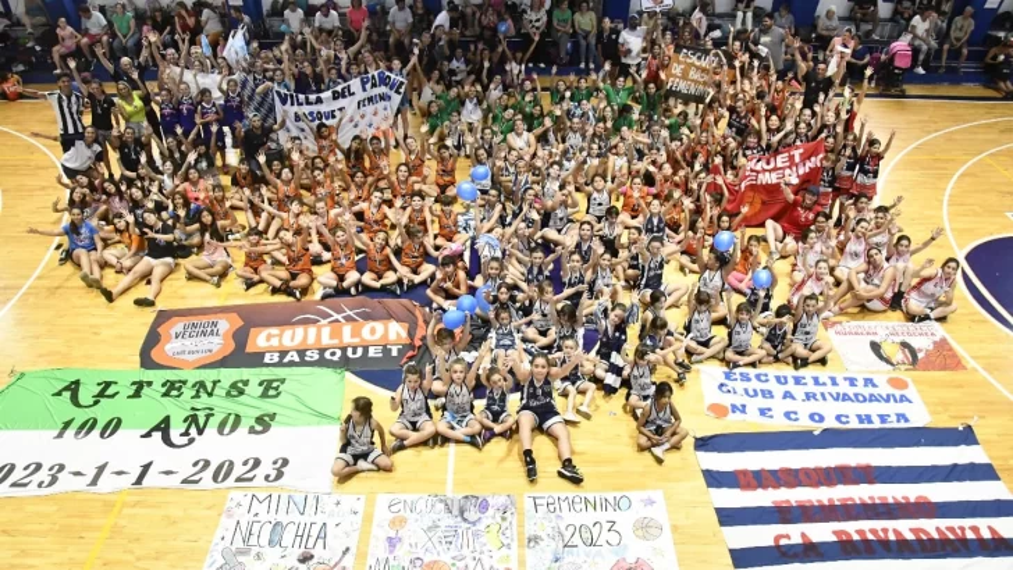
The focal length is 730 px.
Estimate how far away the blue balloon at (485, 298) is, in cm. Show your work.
Opposite edges: (489, 284), (484, 315)
Real span: about 38.1 cm
Span in the image = sqrt((489 - 484)^2 + (315 - 284)^2) = 31 px
Depth = focal length * real span / span in the image = 730 * 38.1 / 31 = 897.2 cm
